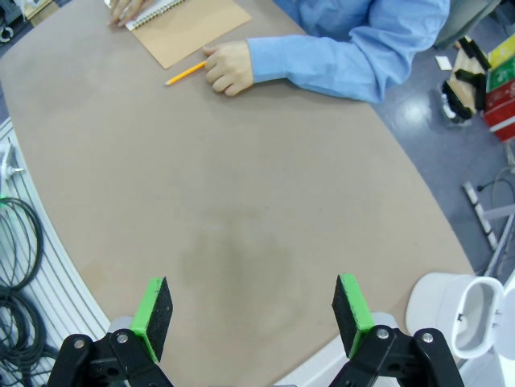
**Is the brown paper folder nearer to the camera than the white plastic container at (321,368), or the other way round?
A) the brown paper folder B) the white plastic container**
B

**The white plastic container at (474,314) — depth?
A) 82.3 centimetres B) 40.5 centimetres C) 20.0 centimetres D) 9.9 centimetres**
B

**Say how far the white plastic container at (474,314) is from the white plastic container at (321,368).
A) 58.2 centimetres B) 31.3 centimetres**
B

